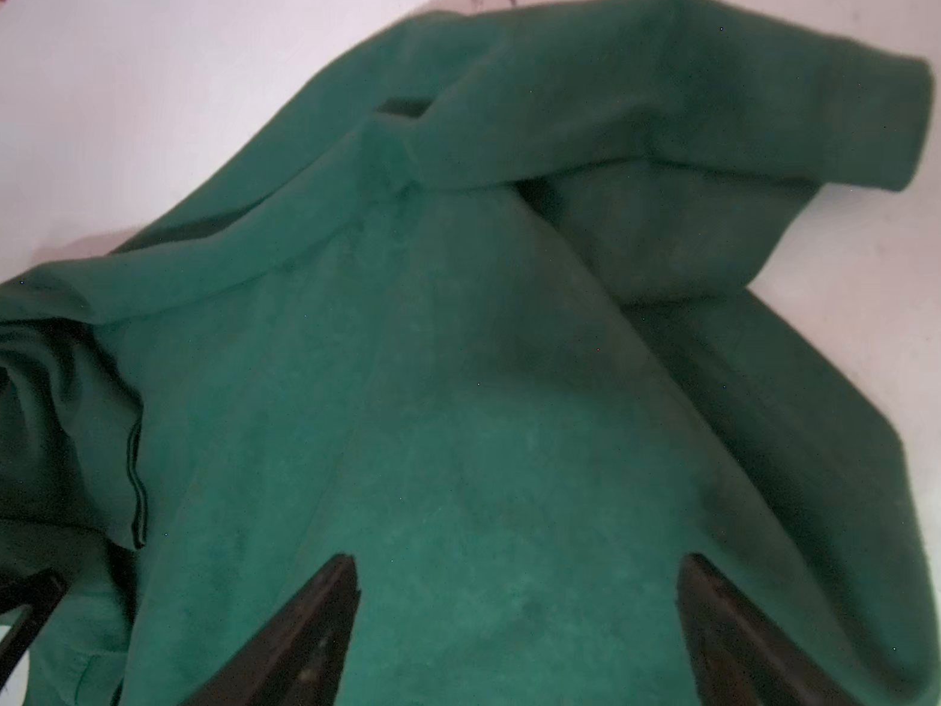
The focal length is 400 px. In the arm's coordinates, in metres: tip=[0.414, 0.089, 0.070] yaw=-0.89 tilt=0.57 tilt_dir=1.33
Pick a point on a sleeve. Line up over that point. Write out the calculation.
Sleeve: at (862, 113)
Spot straight below the gripper: (554, 505)
Offset right in the picture ≈ 0.079 m
Offset up in the picture ≈ 0.104 m
Picture right, in the arm's axes = (cos(yaw), sin(yaw)) = (cos(-0.89), sin(-0.89)) = (0.629, -0.777)
Picture up, in the arm's axes = (-sin(yaw), cos(yaw)) = (0.777, 0.629)
Move = offset right × picture right + offset up × picture up = 0.079 × (0.629, -0.777) + 0.104 × (0.777, 0.629) = (0.130, 0.004) m
New position = tip + move = (0.414, 0.089) + (0.130, 0.004) = (0.544, 0.093) m
Length of the move = √(0.130² + 0.004²) = 0.130 m
Lined up before moving (within 0.02 m)? 0.130 ≥ 0.02, so no
